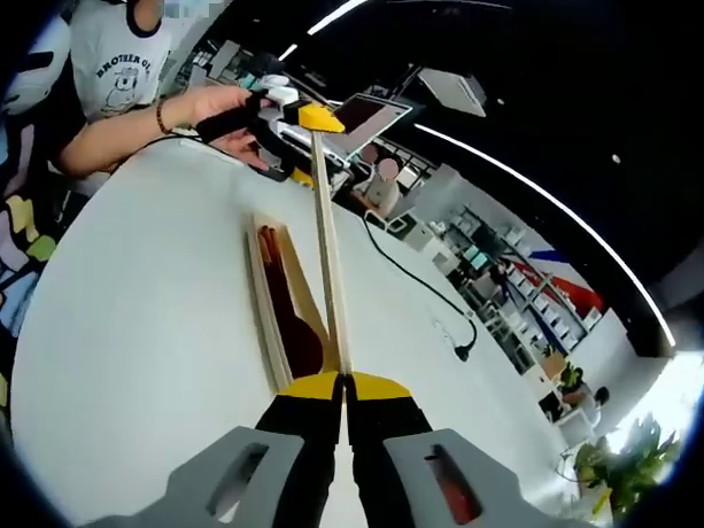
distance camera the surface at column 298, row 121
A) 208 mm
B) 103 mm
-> A) 208 mm
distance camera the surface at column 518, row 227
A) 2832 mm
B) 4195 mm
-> B) 4195 mm
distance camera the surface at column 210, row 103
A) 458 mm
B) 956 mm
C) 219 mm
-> C) 219 mm
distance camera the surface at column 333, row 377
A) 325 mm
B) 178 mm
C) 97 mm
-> C) 97 mm
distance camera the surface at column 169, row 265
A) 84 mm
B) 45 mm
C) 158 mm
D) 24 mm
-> C) 158 mm
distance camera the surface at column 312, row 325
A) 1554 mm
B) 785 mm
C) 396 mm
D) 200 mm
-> D) 200 mm
